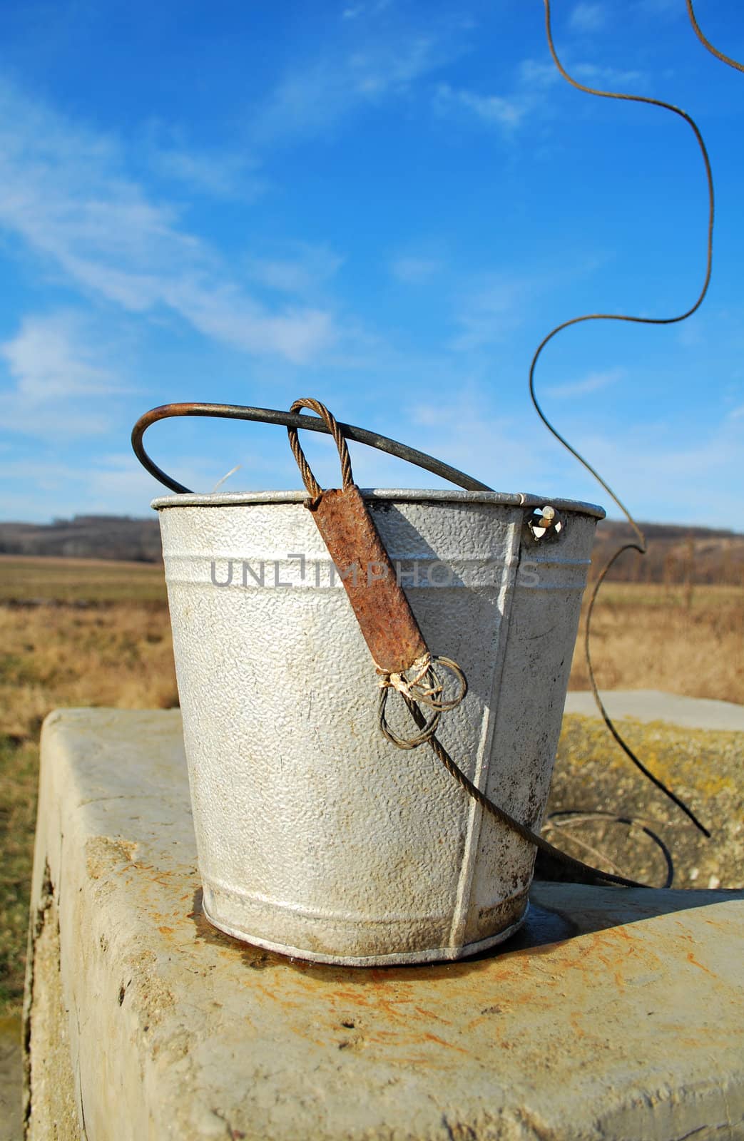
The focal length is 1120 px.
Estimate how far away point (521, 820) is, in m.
0.76
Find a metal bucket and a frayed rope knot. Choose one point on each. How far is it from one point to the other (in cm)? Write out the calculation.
Metal bucket: at (321, 739), depth ≈ 69.3 cm
Frayed rope knot: at (420, 696), depth ≈ 65.4 cm
Offset across the image ≈ 6.8 cm
Depth offset = 69.3 − 65.4 = 3.9 cm
Total distance = √(offset across the image² + depth offset²) = √(6.8² + 3.9²) = 7.8 cm
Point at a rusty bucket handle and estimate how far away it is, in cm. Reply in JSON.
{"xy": [289, 423], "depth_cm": 68.1}
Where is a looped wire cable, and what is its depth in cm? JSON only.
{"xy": [337, 439], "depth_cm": 67.3}
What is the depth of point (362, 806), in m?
0.70
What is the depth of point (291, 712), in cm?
69.7
